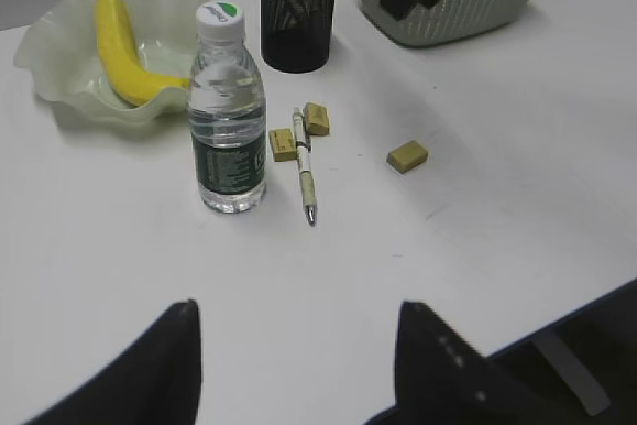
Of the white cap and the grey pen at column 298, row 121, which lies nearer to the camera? white cap
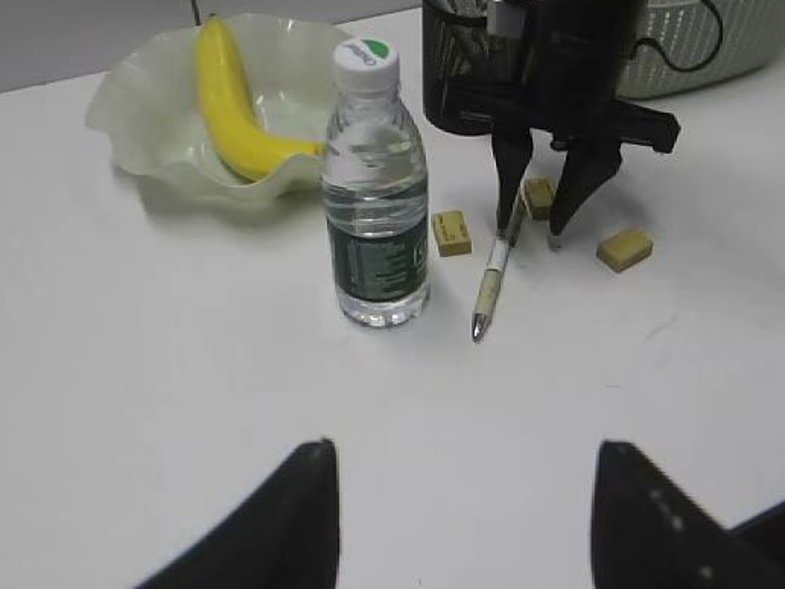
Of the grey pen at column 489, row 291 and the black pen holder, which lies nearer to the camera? grey pen
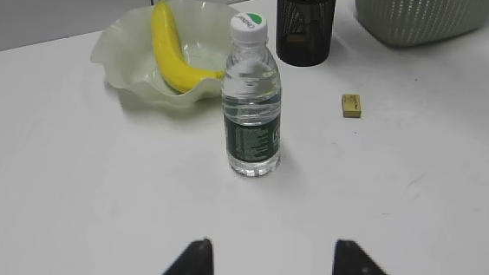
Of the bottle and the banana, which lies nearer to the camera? bottle
